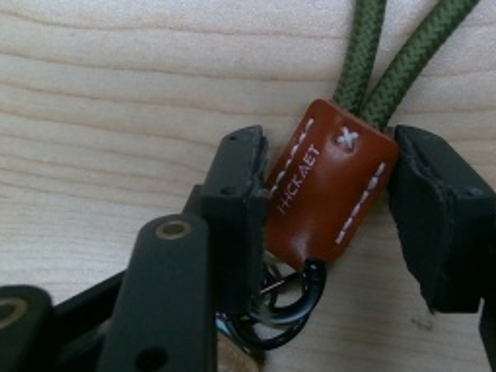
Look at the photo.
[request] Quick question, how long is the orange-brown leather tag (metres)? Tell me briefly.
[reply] The estimated length of the orange-brown leather tag is 0.032 meters.
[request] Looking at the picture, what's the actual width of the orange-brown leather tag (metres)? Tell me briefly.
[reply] The orange-brown leather tag is roughly 0.020 meters across.
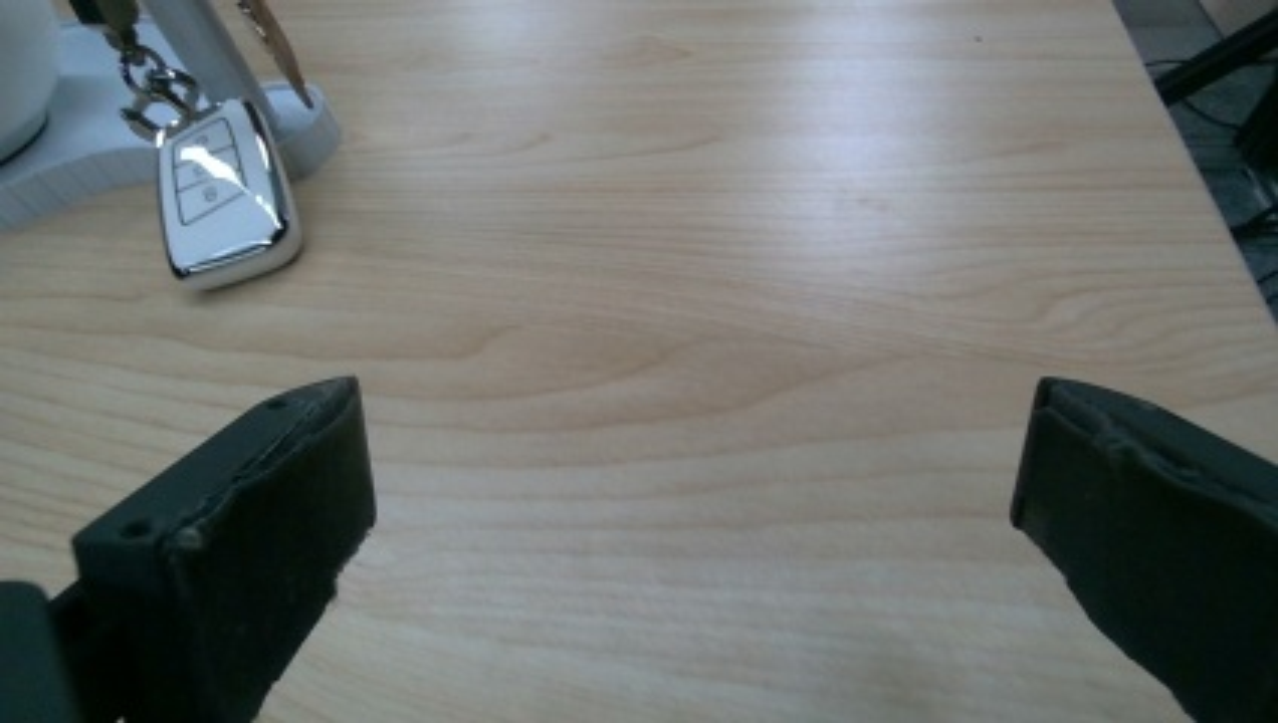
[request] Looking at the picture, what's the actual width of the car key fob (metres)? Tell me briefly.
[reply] The car key fob is roughly 0.040 meters across.
